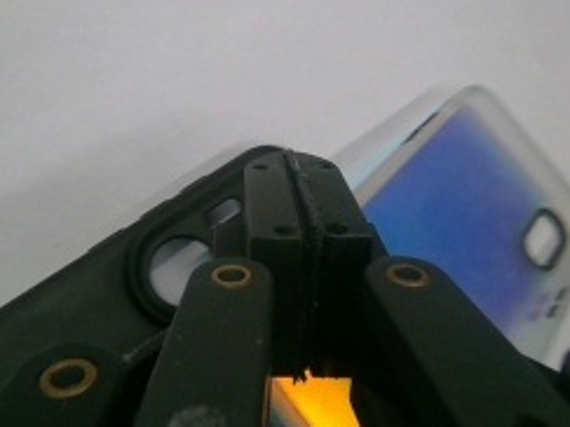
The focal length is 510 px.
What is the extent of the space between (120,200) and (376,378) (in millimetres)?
90

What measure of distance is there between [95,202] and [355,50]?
11.3cm

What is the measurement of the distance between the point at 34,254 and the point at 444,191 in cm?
13.6

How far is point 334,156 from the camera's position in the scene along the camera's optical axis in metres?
0.173

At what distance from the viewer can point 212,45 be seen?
167 millimetres

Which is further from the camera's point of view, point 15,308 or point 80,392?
point 15,308

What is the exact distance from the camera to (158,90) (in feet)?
0.503

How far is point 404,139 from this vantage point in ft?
0.618

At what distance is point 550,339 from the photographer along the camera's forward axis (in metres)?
0.187

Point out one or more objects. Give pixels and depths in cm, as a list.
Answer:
- black case [31,331]: 10.7 cm

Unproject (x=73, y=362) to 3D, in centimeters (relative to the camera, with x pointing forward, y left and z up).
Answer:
(5.9, 2.5, -1.8)

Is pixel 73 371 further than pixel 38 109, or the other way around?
pixel 38 109

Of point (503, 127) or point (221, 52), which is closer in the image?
point (221, 52)

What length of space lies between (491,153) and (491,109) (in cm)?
2.1

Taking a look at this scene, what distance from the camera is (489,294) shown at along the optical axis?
0.179 meters

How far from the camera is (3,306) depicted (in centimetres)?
10.9

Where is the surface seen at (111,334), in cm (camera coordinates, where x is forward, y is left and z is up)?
(10.9, 3.8, -2.6)

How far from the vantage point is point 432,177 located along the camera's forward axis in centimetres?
18.7
